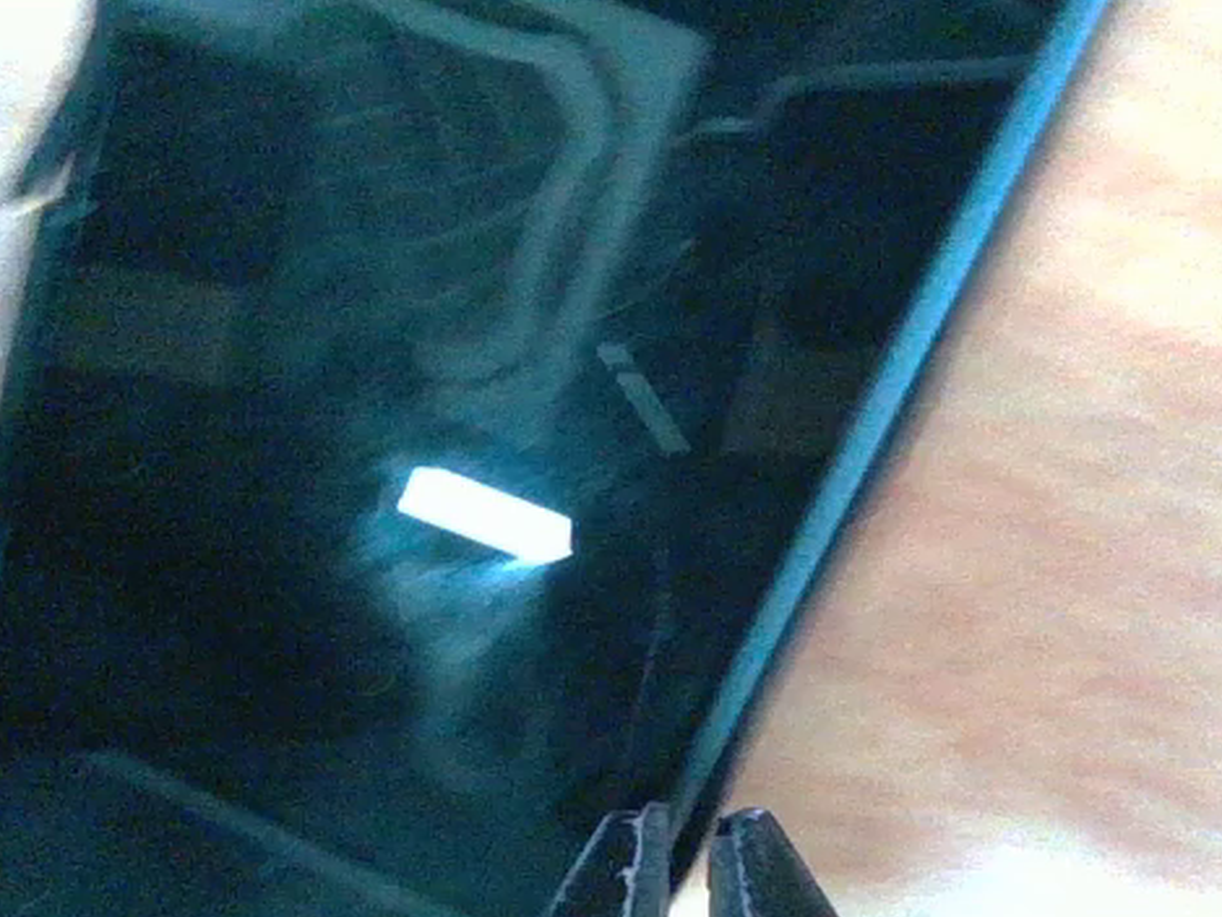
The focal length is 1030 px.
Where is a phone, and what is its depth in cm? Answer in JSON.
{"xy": [509, 240], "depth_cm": 9.4}
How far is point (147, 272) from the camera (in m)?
0.10
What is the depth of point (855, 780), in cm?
10.5
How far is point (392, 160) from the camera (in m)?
0.09
